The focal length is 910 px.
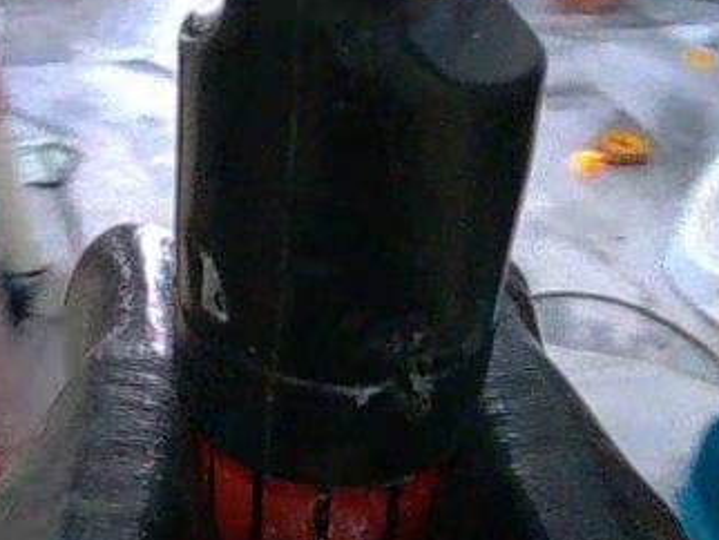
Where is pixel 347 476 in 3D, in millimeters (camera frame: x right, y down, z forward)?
(-1, 14, 64)

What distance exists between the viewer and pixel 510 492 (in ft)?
0.207

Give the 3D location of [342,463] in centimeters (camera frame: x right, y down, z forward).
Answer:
(-0.1, 1.3, 6.3)

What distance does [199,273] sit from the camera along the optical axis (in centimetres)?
6.1

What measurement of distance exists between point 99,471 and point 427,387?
23 millimetres

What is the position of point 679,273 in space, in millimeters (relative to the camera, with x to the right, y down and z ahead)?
(415, 4, 1266)

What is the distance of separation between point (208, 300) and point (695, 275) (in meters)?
1.256

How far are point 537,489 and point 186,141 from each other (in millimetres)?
33

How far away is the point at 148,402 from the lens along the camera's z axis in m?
0.066

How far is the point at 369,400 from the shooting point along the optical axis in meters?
0.061

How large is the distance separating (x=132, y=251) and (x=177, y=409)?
0.088 feet

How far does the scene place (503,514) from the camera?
0.205 ft

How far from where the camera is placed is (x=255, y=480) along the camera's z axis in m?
0.065

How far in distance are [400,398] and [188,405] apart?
0.016 metres

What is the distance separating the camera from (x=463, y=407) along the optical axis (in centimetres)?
6.7

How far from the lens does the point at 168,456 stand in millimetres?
62

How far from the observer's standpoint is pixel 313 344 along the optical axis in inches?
2.30

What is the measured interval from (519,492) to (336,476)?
0.012 meters
